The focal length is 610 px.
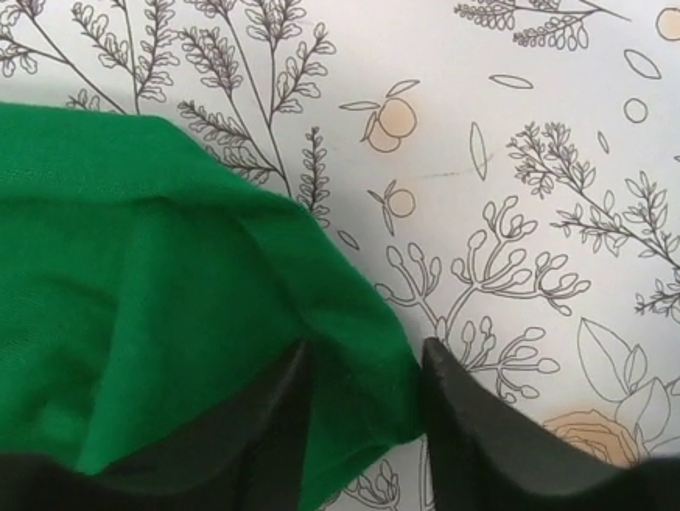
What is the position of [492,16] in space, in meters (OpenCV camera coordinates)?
(0.037, -0.057, 0.146)

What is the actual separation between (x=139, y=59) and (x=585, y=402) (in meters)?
0.141

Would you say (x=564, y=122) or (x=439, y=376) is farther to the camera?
(x=564, y=122)

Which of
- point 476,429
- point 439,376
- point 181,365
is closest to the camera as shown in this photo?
point 476,429

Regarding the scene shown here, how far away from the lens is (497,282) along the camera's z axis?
154mm

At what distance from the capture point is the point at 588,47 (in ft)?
0.486

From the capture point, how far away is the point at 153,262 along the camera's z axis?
0.431 feet

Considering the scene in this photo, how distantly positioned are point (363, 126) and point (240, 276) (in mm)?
46

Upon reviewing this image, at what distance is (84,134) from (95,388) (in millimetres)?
59

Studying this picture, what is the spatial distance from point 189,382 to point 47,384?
3.6 centimetres

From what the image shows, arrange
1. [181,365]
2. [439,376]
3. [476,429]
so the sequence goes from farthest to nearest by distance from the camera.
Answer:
[181,365] > [439,376] > [476,429]

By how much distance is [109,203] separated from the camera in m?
0.132

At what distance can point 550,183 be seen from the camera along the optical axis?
0.498 feet

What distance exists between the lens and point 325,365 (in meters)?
0.147

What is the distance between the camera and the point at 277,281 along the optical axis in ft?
0.467

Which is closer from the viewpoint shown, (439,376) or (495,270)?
(439,376)

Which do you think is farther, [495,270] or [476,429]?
[495,270]

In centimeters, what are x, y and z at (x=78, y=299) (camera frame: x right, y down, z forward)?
(-6.0, 1.0, 14.3)

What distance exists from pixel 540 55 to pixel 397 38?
0.036 metres

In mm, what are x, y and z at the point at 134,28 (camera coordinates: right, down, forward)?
(-47, -52, 143)

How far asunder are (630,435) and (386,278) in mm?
81

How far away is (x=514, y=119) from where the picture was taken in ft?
0.491

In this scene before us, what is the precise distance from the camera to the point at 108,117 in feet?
0.434
